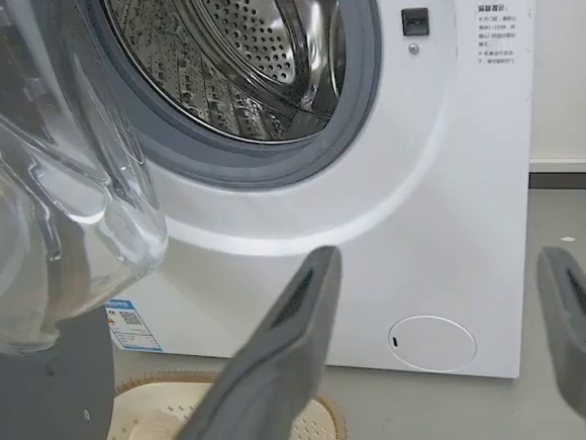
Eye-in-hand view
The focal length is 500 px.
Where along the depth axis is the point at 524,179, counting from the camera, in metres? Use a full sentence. Relative to the camera, the point at 524,179 sits at a depth of 0.429 metres.
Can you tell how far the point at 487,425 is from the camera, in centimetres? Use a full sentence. The range from the camera to the point at 487,425 is 59.0 centimetres.
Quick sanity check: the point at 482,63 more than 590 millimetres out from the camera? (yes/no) no
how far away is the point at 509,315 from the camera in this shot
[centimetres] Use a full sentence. The estimated depth of the point at 509,315 from the camera is 53.4 centimetres.
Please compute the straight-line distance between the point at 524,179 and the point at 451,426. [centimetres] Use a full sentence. From the point at 524,179 to the point at 451,426 it is 35.4 centimetres.
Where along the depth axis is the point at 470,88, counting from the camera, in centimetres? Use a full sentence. Measured from the camera, the point at 470,88 is 40.1 centimetres away.
